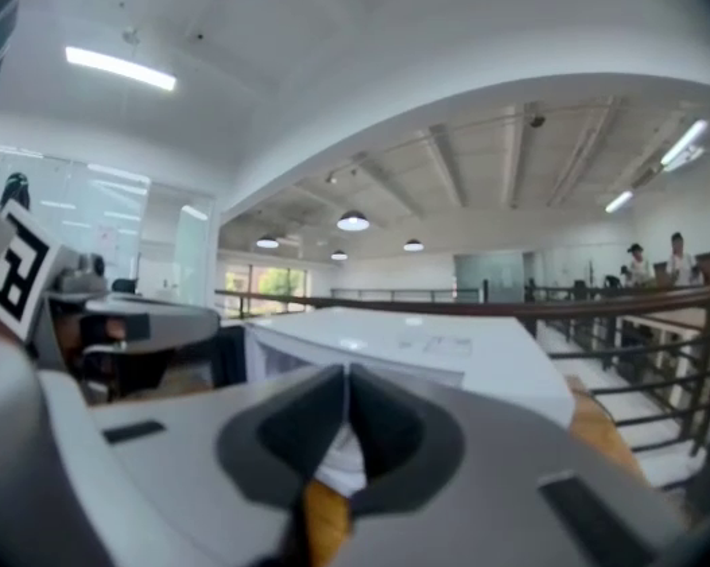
1. What depth would a depth sensor at the camera report for the surface at (400, 116)?
About 1.02 m.
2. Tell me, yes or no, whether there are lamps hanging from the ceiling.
Yes, several are hanging.
3. Which is closer to the camera if you compare the spot at (407, 345) and the surface at (294, 89)?
The spot at (407, 345).
4. Are the camera and the surface at (452, 237) more than 3 m apart?
Yes.
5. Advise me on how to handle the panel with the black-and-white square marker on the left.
Keep the printed pattern clean and uncovered.
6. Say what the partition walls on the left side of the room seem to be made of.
They seem to be made of glass.
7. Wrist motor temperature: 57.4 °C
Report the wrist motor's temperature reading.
The wrist motor temperature reads 57.4 °C.
